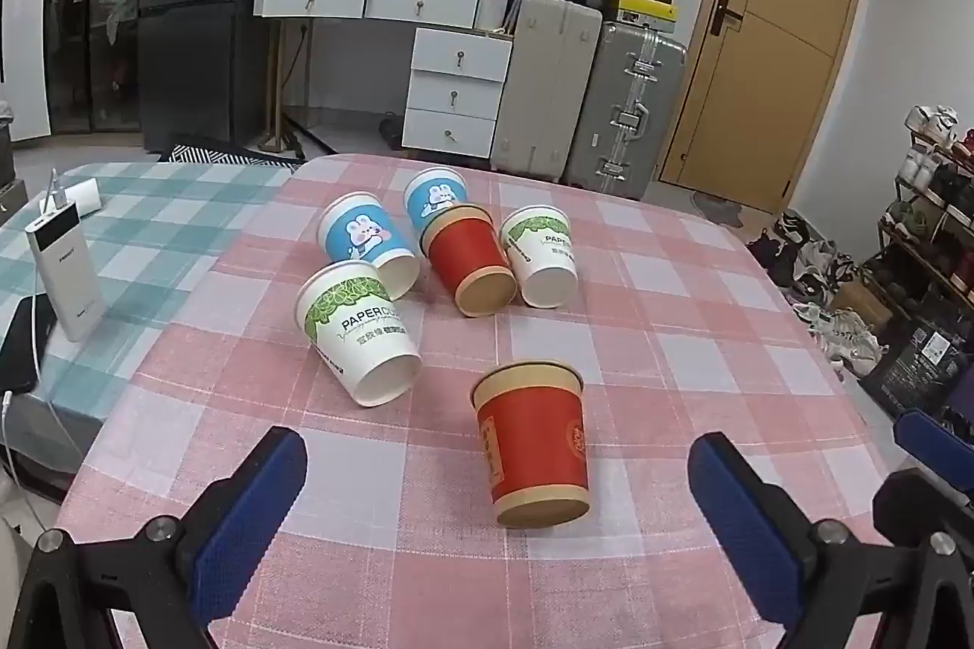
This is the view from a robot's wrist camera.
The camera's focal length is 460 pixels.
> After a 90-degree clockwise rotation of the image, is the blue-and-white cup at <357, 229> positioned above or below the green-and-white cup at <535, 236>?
above
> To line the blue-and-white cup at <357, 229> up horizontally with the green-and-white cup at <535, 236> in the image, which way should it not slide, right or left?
left
